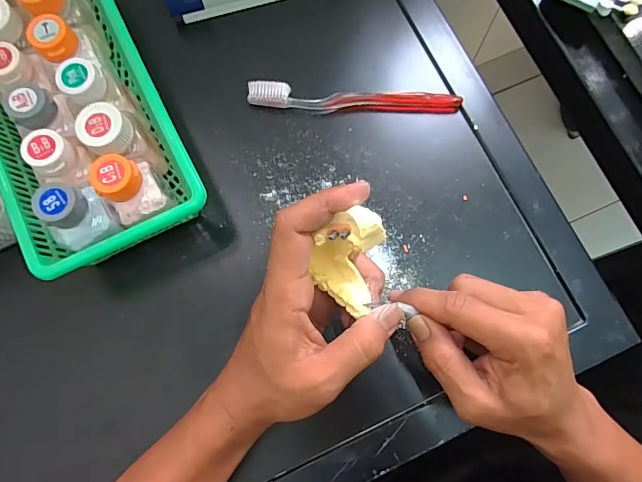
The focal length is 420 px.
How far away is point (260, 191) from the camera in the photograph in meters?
0.376

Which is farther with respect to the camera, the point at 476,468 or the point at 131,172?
the point at 476,468

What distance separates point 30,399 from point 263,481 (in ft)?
0.804

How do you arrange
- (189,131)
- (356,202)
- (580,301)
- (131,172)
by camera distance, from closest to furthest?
1. (356,202)
2. (131,172)
3. (580,301)
4. (189,131)

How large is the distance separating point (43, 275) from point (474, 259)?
33.0cm

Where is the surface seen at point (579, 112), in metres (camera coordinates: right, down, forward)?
(0.215, -0.106, 0.352)

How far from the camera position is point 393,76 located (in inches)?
15.97

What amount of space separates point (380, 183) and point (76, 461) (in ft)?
1.284

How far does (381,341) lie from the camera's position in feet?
0.821

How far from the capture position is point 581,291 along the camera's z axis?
1.134ft

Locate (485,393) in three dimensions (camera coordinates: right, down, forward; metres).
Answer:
(0.103, 0.095, 0.254)

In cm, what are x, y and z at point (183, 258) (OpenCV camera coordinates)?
(-11.7, 1.6, 36.4)

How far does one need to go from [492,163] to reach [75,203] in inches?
13.18

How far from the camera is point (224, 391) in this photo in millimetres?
268

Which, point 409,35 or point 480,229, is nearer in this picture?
point 480,229

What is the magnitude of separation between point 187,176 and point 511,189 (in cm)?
27.1

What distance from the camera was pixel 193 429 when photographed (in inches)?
10.51

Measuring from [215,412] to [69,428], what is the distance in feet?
0.774

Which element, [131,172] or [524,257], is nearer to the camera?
[131,172]

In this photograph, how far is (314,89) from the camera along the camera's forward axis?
1.324 ft

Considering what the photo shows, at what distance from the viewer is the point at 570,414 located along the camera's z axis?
26.7 centimetres

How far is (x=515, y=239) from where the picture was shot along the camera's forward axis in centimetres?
36.0

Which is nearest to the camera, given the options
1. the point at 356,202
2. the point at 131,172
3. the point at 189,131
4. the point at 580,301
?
the point at 356,202
